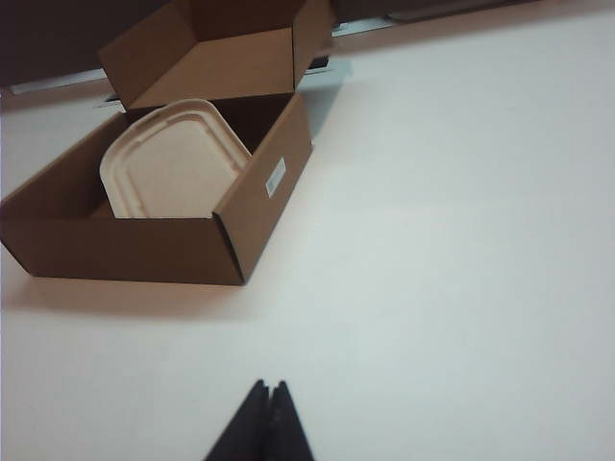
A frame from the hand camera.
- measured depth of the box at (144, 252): 30.7 centimeters
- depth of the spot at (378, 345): 24.4 centimeters
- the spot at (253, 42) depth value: 53.5 centimeters
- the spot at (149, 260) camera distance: 31.3 centimeters
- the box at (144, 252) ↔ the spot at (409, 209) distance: 19.6 centimeters
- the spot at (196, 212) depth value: 34.4 centimeters
